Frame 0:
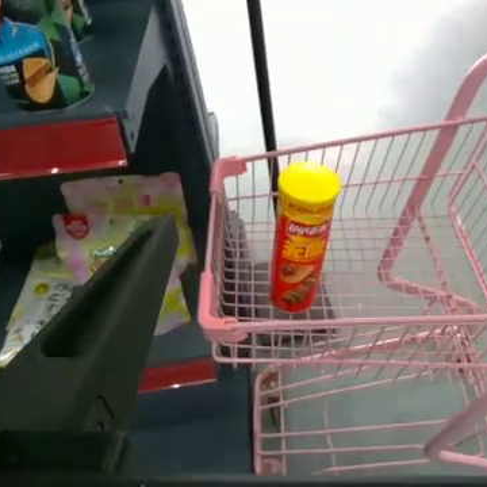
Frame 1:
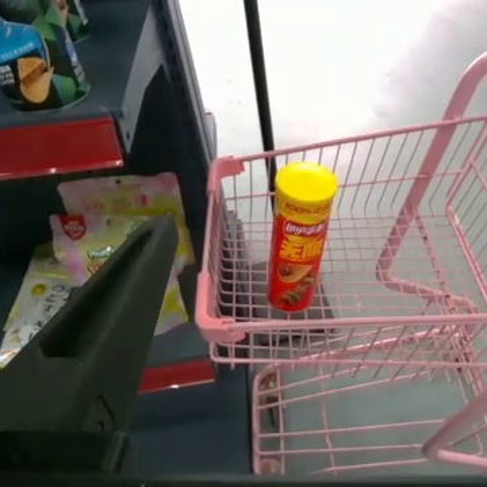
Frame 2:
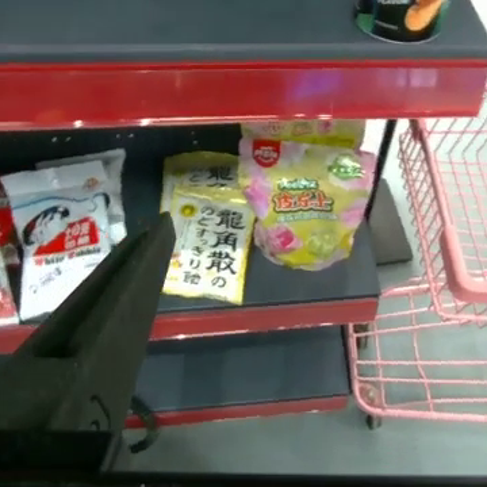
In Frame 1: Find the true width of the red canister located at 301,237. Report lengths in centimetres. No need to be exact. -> 6 centimetres.
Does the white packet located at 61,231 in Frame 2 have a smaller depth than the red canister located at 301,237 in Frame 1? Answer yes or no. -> No.
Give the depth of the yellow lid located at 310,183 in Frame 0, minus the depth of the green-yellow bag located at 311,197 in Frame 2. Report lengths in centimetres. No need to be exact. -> -9 centimetres.
